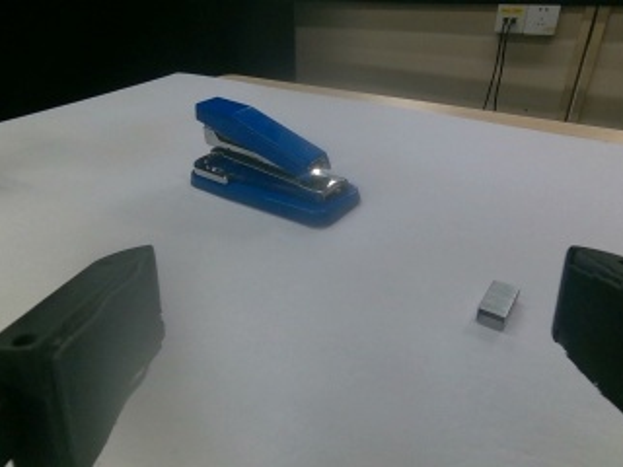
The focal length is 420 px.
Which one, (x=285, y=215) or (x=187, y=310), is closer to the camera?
(x=187, y=310)

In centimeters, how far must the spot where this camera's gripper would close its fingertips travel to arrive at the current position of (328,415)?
8.0

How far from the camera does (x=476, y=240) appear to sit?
0.249 meters

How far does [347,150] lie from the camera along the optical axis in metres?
0.373

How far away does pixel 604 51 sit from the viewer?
3.995 ft

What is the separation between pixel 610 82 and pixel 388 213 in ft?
4.448

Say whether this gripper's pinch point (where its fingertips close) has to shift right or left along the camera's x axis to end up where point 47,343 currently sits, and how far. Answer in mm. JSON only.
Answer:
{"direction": "left", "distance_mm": 46}

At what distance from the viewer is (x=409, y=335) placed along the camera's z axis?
19.1cm

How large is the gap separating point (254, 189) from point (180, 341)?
0.131 meters

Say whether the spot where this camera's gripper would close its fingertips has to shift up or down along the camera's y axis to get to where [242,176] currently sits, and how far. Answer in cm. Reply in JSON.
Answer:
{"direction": "up", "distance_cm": 4.8}

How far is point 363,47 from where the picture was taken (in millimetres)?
1547

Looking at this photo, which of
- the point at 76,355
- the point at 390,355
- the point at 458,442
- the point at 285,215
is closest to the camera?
the point at 76,355

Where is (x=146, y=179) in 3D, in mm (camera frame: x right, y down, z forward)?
(-135, -44, 349)

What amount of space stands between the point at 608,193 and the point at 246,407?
27.2 cm

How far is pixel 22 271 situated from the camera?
9.95 inches

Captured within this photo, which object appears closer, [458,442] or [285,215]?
[458,442]

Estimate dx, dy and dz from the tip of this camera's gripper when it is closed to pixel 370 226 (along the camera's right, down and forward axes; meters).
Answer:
(0.028, -0.011, 0.156)

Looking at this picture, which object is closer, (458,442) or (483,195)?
(458,442)

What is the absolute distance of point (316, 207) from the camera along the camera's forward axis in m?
0.272

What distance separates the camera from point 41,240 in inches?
11.05

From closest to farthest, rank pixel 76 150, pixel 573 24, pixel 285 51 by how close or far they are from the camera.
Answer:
pixel 76 150 < pixel 573 24 < pixel 285 51

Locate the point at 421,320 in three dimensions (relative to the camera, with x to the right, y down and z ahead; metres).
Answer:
(0.052, 0.041, 0.198)

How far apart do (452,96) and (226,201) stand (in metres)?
1.369

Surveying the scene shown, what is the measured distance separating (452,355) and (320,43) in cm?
163.9

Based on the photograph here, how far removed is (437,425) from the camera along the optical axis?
0.154 metres

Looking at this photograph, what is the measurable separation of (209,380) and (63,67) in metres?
0.952

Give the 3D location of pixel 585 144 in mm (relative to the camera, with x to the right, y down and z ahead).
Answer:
(231, -75, 352)
